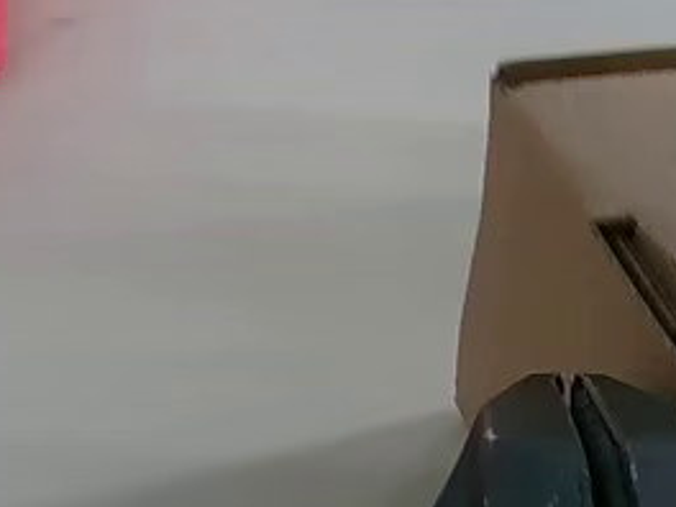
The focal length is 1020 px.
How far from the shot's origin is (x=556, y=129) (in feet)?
0.37

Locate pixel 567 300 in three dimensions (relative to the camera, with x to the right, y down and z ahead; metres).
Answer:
(0.025, 0.005, 0.110)

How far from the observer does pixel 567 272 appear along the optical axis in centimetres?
11.0

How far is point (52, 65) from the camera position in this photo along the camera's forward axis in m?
0.23

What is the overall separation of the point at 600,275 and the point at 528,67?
0.103ft

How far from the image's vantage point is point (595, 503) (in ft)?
0.24

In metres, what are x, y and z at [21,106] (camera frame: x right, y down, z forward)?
(-0.061, -0.029, 0.214)

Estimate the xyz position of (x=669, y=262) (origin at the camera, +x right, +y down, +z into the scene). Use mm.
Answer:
(33, 1, 98)

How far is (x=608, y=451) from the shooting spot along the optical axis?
0.08 m

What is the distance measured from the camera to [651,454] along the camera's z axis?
0.07 meters

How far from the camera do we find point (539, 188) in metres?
0.11

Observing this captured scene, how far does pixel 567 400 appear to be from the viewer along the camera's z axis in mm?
89

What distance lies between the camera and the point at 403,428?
14.6 cm
